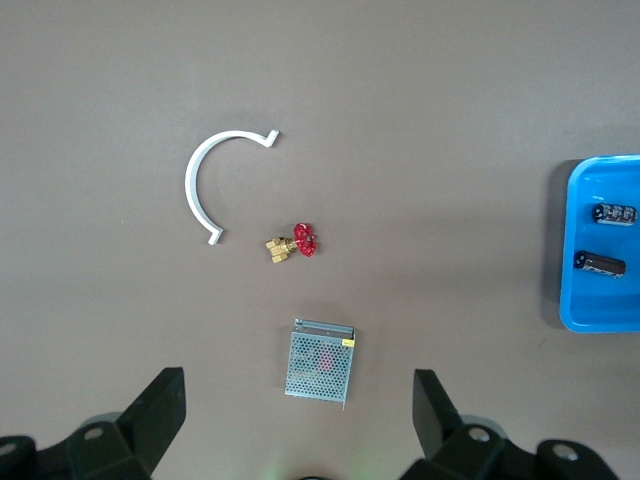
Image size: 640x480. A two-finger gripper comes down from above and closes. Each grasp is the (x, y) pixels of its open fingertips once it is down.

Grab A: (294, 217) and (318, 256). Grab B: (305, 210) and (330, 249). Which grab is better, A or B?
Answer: A

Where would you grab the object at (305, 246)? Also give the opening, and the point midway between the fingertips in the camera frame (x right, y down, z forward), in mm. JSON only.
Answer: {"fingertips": [[292, 242], [318, 232]], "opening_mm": 43, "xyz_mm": [-27, -10, 594]}

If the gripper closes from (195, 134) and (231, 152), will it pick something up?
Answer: Yes

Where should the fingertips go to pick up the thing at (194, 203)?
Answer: [[189, 154], [206, 165]]

